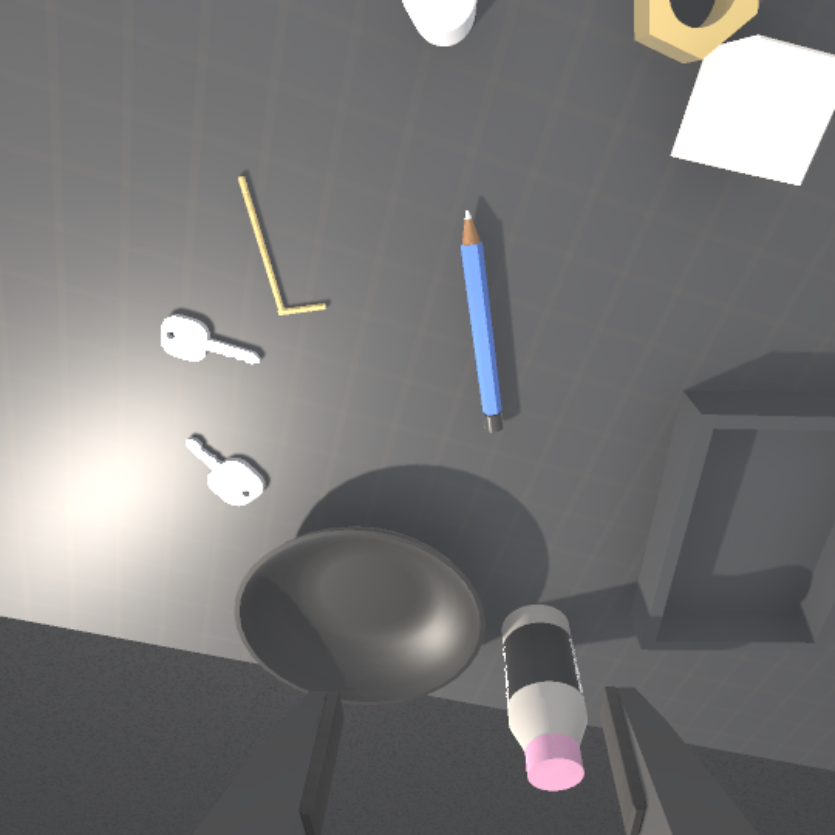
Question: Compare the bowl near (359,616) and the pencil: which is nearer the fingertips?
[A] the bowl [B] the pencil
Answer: [B] the pencil

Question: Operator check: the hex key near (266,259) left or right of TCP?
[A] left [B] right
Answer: [A] left

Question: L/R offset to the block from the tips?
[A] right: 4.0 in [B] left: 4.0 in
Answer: [A] right: 4.0 in

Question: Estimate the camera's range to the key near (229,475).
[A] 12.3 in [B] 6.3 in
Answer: [A] 12.3 in

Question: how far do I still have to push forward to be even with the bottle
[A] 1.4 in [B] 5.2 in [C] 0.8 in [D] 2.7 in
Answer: [B] 5.2 in

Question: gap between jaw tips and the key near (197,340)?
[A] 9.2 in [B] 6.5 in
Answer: [A] 9.2 in

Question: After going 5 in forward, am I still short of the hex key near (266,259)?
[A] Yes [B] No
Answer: [A] Yes

